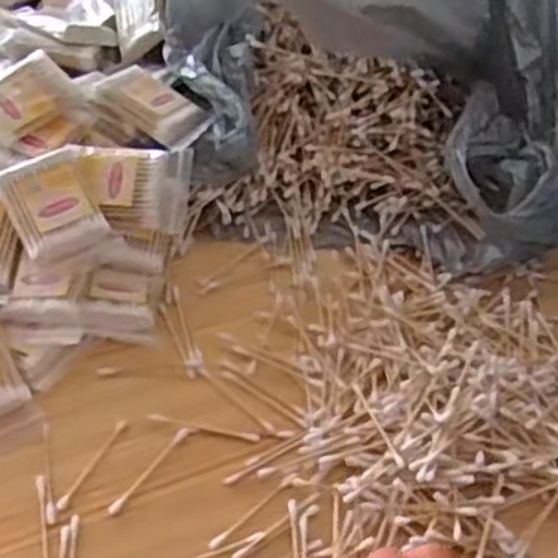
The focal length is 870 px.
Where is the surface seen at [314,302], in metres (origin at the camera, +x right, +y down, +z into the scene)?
(0.025, 0.017, 0.621)

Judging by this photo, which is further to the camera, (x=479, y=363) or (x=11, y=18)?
(x=11, y=18)

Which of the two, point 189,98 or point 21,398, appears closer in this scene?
point 21,398

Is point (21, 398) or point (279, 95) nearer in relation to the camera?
point (21, 398)

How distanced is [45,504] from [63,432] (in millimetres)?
47

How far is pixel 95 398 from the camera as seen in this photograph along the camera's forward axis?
55.8cm

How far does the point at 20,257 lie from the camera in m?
0.58

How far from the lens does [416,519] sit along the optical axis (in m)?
0.52

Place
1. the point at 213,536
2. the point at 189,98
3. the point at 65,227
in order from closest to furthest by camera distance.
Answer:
the point at 213,536
the point at 65,227
the point at 189,98

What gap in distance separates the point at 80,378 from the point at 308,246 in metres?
0.20

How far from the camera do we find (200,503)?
0.52 meters

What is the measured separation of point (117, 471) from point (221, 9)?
370 mm

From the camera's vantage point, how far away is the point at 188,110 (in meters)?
0.65

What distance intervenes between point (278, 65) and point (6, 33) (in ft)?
0.72

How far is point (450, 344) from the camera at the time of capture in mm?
588

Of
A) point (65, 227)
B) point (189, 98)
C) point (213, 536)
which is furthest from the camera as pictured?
point (189, 98)

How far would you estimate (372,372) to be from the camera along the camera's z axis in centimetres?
58.2

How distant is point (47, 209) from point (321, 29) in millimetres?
267

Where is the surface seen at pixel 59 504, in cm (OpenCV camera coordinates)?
(-12.7, 13.0, 51.2)

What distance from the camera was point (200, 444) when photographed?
0.55 metres

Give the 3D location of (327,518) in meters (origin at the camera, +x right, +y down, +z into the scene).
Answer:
(0.029, 0.142, 0.520)

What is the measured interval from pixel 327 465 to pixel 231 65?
31.3 centimetres

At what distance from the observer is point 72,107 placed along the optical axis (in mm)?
638
